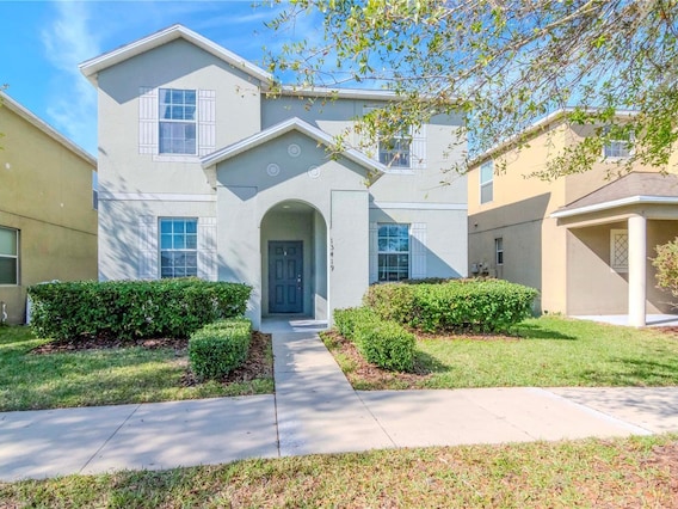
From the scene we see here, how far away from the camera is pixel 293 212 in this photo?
13.2 meters

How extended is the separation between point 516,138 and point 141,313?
8229 millimetres

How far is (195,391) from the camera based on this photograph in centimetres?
580

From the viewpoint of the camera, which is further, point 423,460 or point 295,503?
point 423,460

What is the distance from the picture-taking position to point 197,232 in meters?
12.0

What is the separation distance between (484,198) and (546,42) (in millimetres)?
13968

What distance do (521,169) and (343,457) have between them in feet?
48.1

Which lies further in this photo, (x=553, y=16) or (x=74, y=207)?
(x=74, y=207)

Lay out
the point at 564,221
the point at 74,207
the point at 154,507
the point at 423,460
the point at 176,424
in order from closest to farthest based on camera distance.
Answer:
the point at 154,507, the point at 423,460, the point at 176,424, the point at 564,221, the point at 74,207

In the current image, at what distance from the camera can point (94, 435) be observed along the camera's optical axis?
14.4 ft

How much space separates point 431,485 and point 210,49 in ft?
40.8

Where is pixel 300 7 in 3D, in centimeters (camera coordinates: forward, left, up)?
(440, 41, 261)

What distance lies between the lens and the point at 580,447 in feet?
13.3

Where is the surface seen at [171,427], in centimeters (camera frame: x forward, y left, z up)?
(460, 185, -191)

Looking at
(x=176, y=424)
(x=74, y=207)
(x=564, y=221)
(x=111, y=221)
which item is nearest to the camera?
(x=176, y=424)

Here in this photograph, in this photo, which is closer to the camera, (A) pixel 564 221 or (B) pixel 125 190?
(B) pixel 125 190

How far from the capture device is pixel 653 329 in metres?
11.5

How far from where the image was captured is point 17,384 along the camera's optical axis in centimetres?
621

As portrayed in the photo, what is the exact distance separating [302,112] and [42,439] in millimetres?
10825

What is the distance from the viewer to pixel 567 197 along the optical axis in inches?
544

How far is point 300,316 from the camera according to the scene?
43.8ft

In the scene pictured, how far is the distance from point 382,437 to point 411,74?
168 inches

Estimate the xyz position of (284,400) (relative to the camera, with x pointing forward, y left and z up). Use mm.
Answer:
(5458, 712, -1924)
